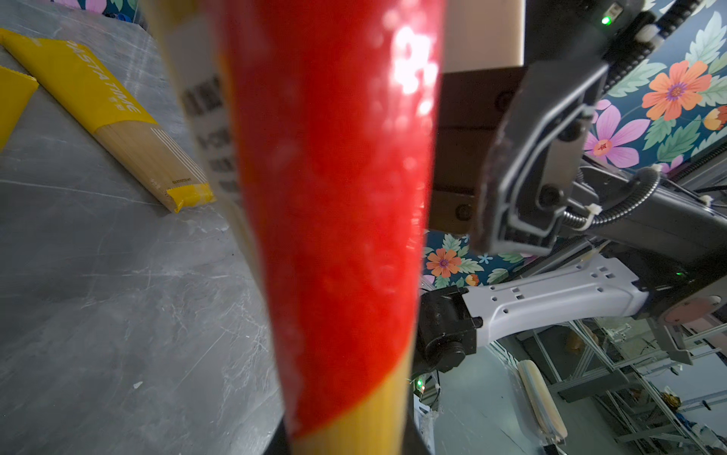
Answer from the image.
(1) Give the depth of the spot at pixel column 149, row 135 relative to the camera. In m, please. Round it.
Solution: 0.33 meters
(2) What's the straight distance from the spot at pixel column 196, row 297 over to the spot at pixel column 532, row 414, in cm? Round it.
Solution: 81 centimeters
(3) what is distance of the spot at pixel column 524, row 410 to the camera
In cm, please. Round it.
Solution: 62 centimeters
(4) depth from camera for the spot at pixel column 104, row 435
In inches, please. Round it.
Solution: 7 inches
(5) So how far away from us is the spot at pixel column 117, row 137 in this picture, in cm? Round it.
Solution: 31 centimeters
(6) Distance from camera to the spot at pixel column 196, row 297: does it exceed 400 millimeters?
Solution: nope
